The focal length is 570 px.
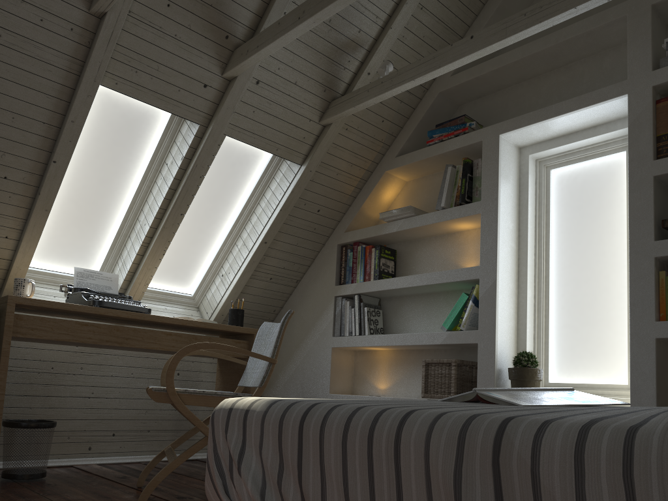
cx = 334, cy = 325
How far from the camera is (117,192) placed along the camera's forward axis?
3.08m

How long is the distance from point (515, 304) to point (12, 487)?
7.99ft

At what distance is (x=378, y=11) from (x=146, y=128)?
128cm

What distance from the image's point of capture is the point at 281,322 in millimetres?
2322

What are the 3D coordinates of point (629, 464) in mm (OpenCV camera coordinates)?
(265, 124, 513)

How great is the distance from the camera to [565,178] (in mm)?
2951

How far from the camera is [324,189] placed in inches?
133

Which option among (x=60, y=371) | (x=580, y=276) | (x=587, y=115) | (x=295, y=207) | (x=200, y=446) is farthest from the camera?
(x=295, y=207)

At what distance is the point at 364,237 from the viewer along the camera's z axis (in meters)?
3.45

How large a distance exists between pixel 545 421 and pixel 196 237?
10.4 feet

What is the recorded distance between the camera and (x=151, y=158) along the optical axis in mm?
2968

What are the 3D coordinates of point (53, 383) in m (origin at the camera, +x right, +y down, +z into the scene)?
(-1.50, 0.31, 3.06)

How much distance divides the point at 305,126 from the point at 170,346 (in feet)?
4.45

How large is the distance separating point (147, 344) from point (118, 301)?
10.5 inches

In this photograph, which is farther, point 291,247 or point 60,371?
point 291,247

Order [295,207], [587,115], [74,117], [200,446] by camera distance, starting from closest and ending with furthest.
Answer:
1. [200,446]
2. [74,117]
3. [587,115]
4. [295,207]

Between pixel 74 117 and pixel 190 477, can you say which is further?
pixel 190 477

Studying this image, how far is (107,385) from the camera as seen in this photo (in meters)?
3.26

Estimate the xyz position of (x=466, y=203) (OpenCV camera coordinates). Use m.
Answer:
(0.68, -0.63, 2.97)

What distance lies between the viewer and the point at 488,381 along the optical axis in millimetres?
2730

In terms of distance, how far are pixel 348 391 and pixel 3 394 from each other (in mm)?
1920

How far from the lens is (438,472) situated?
0.65 meters

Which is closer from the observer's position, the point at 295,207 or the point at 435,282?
the point at 435,282
